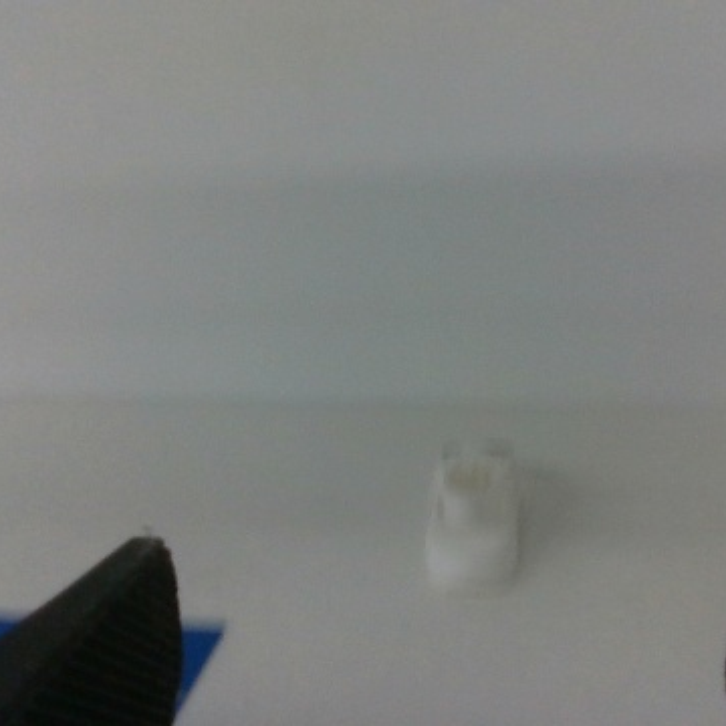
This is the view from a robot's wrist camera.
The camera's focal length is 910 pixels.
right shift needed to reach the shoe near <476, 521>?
Yep
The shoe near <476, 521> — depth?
Roughly 479 millimeters
